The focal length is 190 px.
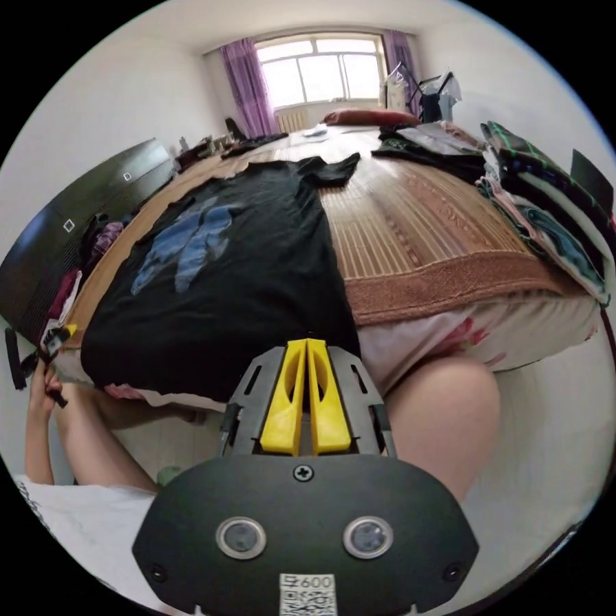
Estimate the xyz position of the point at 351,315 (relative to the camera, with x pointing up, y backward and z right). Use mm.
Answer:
(-9, -234, 53)

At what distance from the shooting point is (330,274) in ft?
0.928

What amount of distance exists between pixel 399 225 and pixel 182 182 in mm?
1590

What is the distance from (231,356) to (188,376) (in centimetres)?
9.5

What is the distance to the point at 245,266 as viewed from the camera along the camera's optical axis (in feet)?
1.138

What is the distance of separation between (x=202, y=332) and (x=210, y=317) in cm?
2.8

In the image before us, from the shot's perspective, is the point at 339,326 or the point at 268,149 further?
the point at 268,149

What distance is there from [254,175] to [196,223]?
37.8 centimetres

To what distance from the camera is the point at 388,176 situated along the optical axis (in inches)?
17.54

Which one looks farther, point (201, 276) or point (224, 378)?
point (201, 276)

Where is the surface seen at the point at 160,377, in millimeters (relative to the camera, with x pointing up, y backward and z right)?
(-122, -274, -266)

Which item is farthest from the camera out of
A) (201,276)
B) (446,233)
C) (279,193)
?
(279,193)

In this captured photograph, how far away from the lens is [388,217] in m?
0.347

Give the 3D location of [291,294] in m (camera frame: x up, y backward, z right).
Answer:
(0.021, -0.286, -0.024)

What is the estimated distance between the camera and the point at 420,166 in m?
0.457

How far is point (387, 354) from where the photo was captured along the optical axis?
228 mm

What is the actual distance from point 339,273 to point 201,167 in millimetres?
1942

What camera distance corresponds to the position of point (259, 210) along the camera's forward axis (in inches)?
18.85

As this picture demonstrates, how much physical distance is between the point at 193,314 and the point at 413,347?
35.0 centimetres

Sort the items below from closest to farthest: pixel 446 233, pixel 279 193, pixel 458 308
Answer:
pixel 458 308
pixel 446 233
pixel 279 193

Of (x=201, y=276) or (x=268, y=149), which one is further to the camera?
(x=268, y=149)

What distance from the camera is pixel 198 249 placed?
1.413 feet

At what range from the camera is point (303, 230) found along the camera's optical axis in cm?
37.0
